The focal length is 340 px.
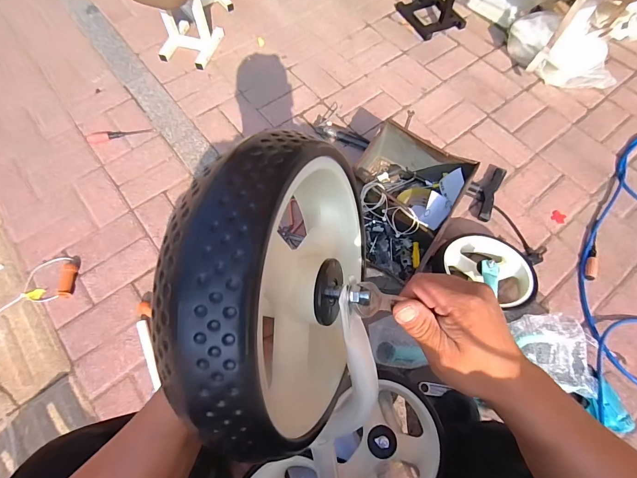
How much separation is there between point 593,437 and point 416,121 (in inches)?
39.52

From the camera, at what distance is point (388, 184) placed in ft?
3.297

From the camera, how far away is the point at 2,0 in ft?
4.143

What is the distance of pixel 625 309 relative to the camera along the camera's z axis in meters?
0.881

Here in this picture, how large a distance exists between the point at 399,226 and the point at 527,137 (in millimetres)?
599

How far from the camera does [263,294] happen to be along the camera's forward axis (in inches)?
9.83

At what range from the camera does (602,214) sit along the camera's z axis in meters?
0.988

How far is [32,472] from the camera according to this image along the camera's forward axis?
1.031ft

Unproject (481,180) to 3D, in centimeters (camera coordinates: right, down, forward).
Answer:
(49.4, -17.6, 102.3)

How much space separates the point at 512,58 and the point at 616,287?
33.74 inches

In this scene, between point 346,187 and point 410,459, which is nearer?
point 346,187

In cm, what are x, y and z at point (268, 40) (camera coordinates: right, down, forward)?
(-18.4, -72.4, 123.8)

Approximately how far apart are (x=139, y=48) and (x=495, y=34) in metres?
1.309

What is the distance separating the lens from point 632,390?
2.605ft

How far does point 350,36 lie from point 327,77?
0.735 feet

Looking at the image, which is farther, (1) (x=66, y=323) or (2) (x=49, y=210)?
(2) (x=49, y=210)

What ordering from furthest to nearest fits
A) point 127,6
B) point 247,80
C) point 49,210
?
point 127,6
point 247,80
point 49,210

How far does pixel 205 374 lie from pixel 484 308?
223mm

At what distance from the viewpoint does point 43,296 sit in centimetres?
83.8

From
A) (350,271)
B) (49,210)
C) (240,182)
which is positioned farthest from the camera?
(49,210)

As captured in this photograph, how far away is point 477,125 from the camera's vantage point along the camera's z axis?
1101mm

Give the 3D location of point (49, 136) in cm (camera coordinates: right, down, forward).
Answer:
(-82.1, -31.5, 103.8)

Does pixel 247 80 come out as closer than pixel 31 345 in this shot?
No
